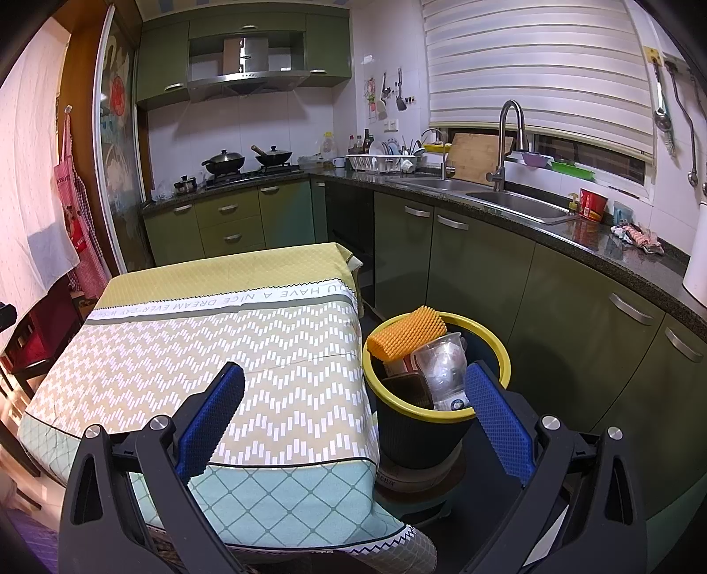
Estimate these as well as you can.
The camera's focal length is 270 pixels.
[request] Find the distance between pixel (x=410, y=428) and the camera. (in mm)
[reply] Pixel (x=410, y=428) has a depth from the camera of 368 mm.
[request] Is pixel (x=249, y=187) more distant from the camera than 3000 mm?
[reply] No.
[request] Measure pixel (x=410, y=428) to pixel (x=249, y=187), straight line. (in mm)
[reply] The segment joining pixel (x=410, y=428) and pixel (x=249, y=187) has a length of 1809 mm.
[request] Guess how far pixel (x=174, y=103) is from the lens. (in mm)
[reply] From the lens, pixel (x=174, y=103) is about 1484 mm away.
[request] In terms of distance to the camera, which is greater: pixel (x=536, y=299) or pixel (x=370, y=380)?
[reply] Of pixel (x=536, y=299) and pixel (x=370, y=380), the one with the larger depth is pixel (x=536, y=299).
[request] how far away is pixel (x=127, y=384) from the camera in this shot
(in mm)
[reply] From the look of it, pixel (x=127, y=384) is 275 mm from the camera.
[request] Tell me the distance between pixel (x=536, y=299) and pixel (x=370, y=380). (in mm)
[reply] In the real scene, pixel (x=536, y=299) and pixel (x=370, y=380) are separated by 547 mm, point to point.
